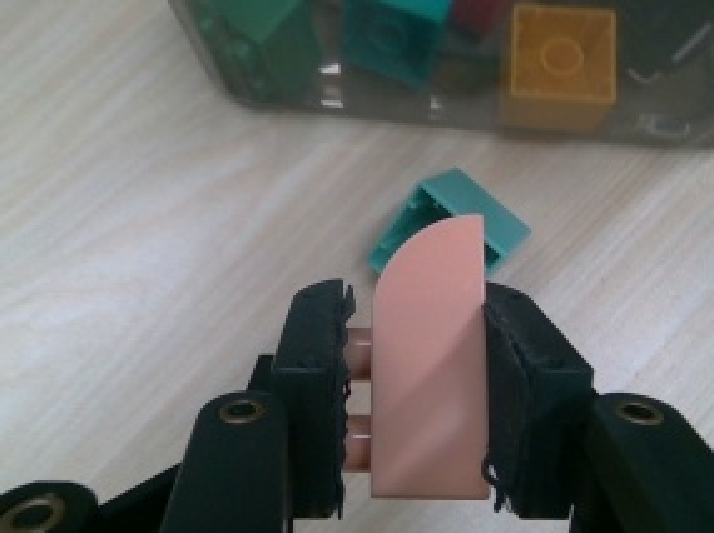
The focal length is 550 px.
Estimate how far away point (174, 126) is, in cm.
18.9
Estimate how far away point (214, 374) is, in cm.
16.7
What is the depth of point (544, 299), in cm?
17.5
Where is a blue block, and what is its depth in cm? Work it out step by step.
Location: (392, 28)
Edge pixels: (344, 39), (437, 44)
Apparent span = sqrt((437 - 344)^2 + (44 - 39)^2) = 93 px
Actual span: about 2.5 cm
Distance = focal length * actual span / apparent span = 550 * 2.5 / 93 = 14.8 cm
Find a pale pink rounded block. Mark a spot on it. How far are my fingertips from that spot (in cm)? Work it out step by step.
Where the fingertips would meet: at (406, 336), depth: about 11.4 cm
Pale pink rounded block: at (429, 326), depth: about 10.3 cm
Forward = object depth - fingertip depth = 10.3 - 11.4 = -1.1 cm
Right of the fingertips: about 0.4 cm
Down from the fingertips: about -0.3 cm
Distance = sqrt(forward^2 + right^2 + down^2) = sqrt((-1.1)^2 + 0.4^2 + (-0.3)^2) = 1.2 cm
